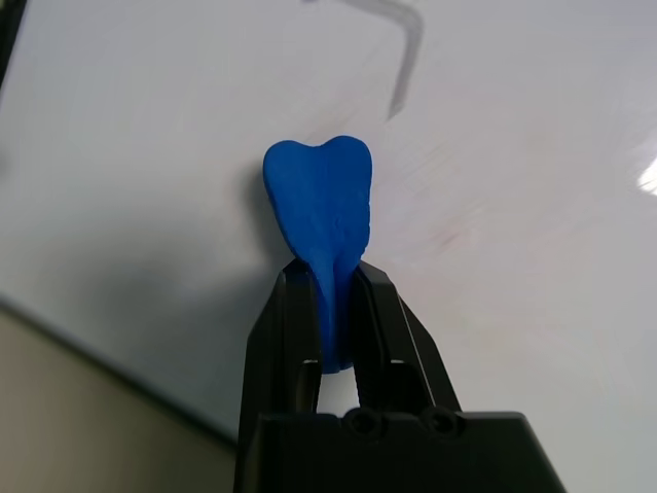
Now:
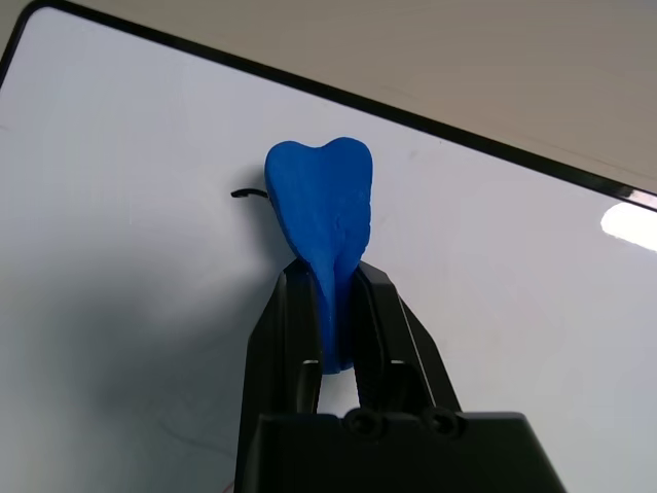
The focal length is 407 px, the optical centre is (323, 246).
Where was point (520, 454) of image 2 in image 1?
on the gripper
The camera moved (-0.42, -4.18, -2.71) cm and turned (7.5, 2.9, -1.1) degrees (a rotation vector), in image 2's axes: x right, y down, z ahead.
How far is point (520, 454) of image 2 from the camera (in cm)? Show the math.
In image 1: it moves with the camera, so can't triangulate
Depth ≈ 6.0 cm
